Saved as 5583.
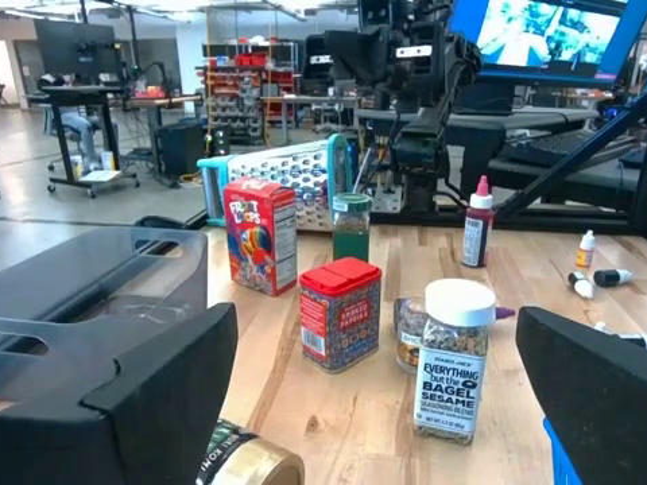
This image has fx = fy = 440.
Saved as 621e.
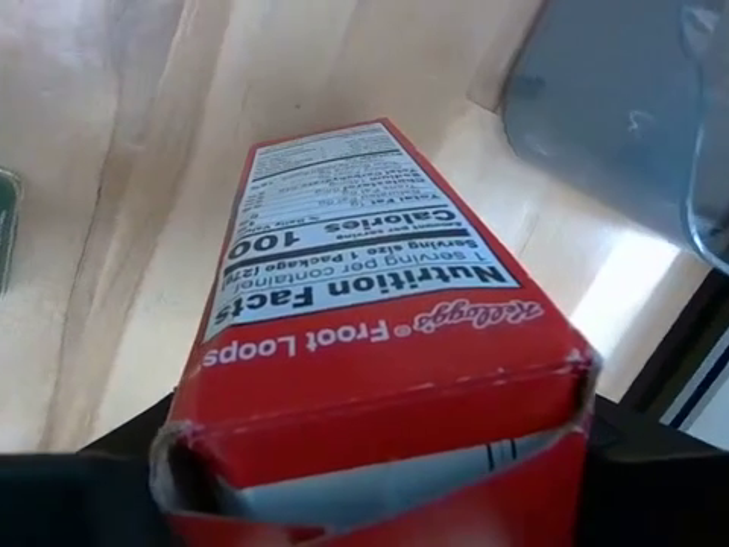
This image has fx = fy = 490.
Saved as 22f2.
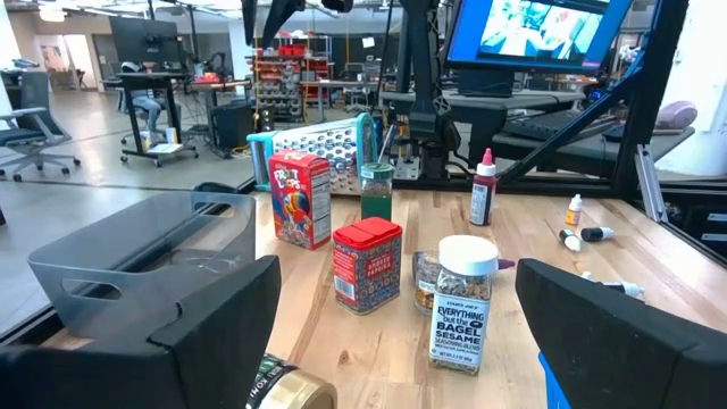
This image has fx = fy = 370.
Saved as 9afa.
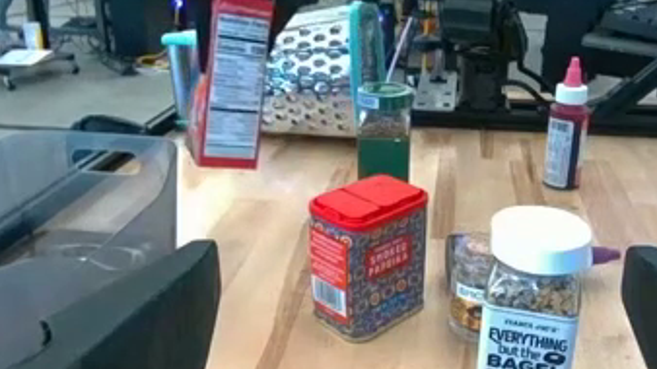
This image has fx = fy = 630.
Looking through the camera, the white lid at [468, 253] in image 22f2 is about 30 cm away.
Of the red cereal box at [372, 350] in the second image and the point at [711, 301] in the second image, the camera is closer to the red cereal box at [372, 350] in the second image.
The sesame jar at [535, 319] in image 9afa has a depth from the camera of 30 cm.
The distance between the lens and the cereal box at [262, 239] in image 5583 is 52 cm.
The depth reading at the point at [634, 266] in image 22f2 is 51 cm.
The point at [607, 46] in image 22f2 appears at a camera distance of 121 cm.
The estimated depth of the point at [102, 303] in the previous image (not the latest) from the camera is 35 cm.
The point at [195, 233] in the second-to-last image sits 52 cm from the camera.
